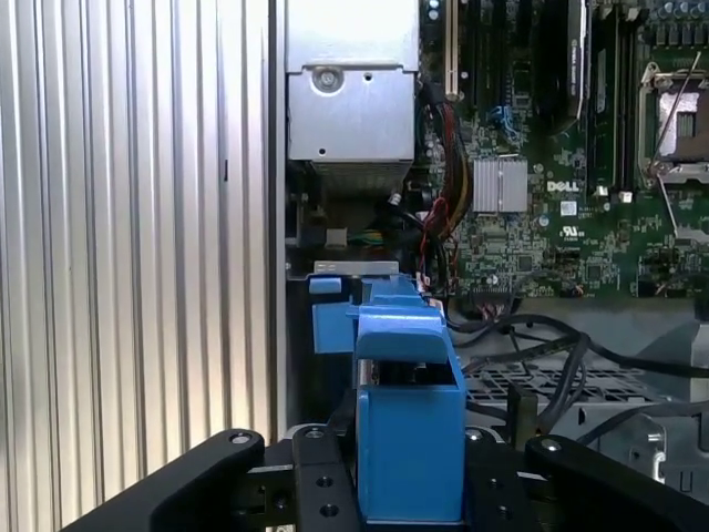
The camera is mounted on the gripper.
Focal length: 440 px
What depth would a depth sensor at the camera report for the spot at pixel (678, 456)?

Relative to the camera, the spot at pixel (678, 456) sits at a depth of 28.5 cm.

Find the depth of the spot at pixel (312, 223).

The spot at pixel (312, 223) is at a depth of 25.0 cm.

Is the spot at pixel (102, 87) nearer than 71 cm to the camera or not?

yes

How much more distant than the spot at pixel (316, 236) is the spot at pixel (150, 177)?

Seen from the camera, the spot at pixel (150, 177) lies further off than the spot at pixel (316, 236) by about 13.2 cm.

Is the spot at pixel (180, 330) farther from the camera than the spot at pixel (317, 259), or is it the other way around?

Seen from the camera, of the spot at pixel (180, 330) and the spot at pixel (317, 259) the further one is the spot at pixel (180, 330).

